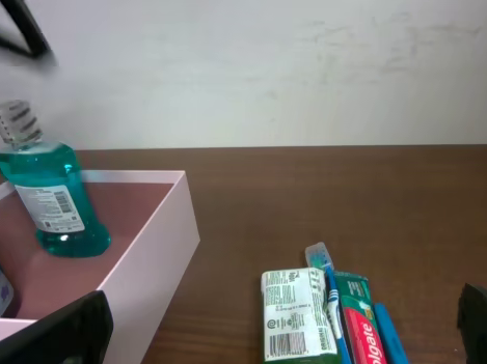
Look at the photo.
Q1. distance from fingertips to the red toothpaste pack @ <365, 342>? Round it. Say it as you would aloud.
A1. seven inches

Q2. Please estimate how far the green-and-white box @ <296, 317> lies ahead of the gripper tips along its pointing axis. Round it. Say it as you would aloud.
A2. five inches

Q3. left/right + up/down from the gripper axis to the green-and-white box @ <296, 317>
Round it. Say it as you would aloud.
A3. right one inch, down five inches

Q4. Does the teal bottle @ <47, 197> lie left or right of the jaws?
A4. left

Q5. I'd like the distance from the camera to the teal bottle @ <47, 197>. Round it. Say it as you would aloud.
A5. thirteen inches

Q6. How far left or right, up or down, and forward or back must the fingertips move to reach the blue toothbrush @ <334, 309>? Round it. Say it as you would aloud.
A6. right two inches, down six inches, forward six inches

